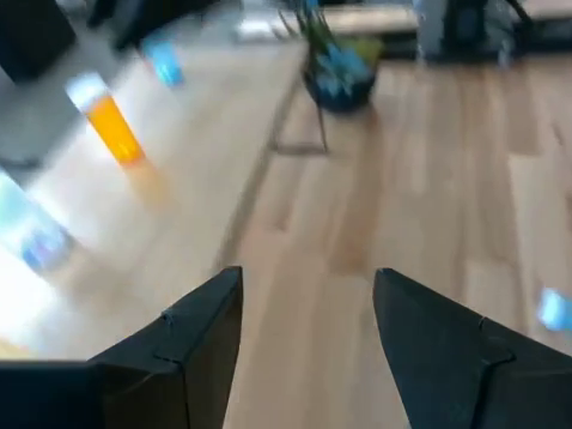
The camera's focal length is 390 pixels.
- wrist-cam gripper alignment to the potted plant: Right by 6.1 cm, up by 7.5 cm.
